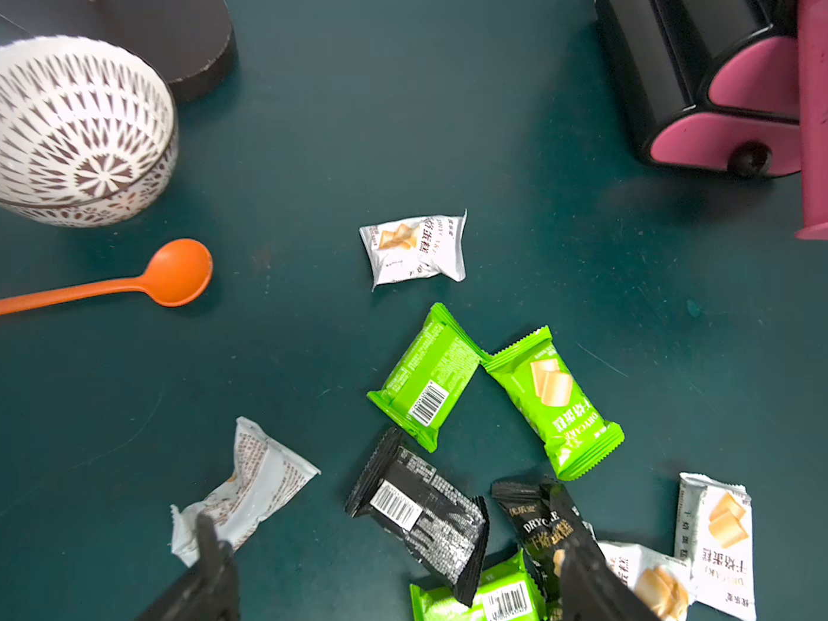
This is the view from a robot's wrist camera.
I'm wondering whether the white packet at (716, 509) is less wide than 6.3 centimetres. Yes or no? Yes.
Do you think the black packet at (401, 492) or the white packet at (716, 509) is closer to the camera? black packet
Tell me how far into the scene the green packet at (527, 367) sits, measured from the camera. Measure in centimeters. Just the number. 26.4
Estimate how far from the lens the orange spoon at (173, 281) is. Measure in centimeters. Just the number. 24.2
